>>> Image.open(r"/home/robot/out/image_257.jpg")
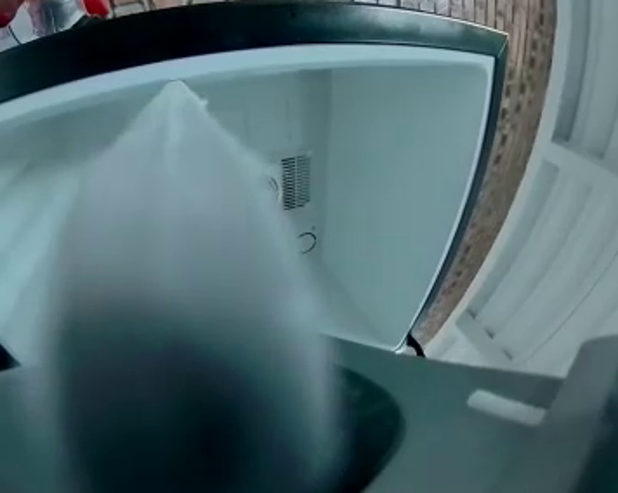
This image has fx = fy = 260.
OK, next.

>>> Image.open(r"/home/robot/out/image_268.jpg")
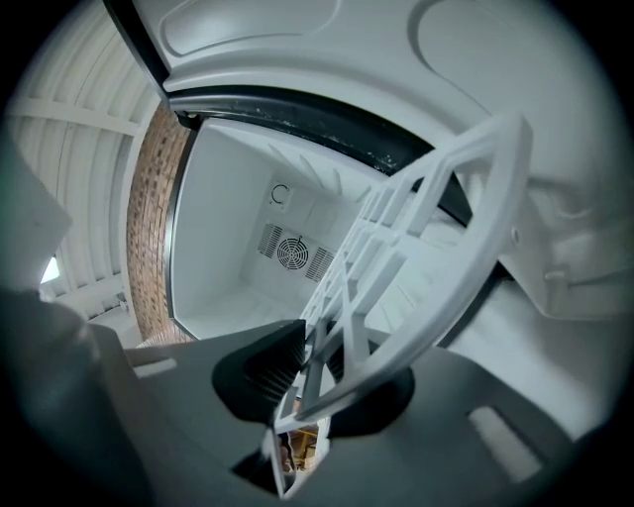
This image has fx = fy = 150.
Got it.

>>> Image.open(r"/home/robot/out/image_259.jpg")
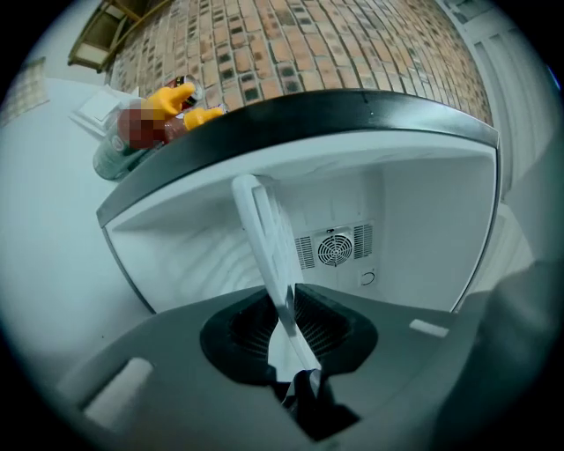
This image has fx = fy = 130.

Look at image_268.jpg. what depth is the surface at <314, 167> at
17.6 cm
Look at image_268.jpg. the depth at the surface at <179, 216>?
17.5 cm
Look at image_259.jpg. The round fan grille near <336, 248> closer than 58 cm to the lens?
yes
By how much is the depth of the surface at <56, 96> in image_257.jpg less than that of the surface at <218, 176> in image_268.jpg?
14.4 cm
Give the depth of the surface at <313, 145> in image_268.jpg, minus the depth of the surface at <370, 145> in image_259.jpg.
7.7 cm
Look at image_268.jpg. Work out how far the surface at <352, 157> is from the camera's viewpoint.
12.4 cm
